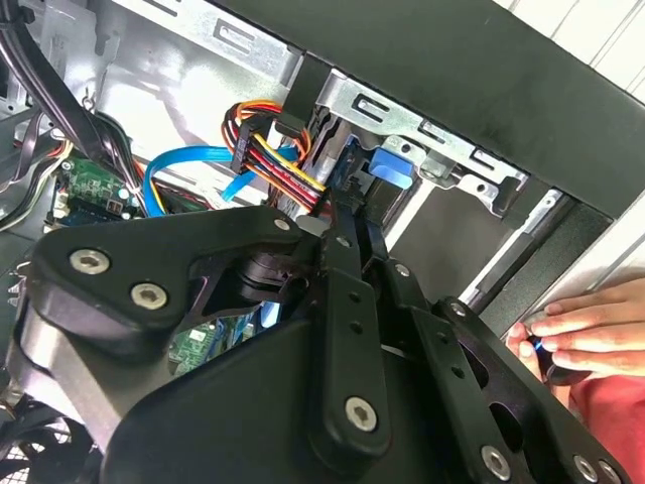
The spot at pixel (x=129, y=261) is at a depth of 74 millimetres.
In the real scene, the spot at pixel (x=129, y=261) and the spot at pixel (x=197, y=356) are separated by 354 millimetres, point to point.
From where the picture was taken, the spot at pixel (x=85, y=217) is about 297 millimetres away.
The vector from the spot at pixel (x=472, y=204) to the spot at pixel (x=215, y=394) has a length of 189 millimetres.
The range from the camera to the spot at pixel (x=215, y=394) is 63 millimetres.
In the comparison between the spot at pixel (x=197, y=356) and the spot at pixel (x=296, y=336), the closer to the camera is the spot at pixel (x=296, y=336).
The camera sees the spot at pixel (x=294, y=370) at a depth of 74 millimetres.
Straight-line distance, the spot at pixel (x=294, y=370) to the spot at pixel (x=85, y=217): 285 millimetres.
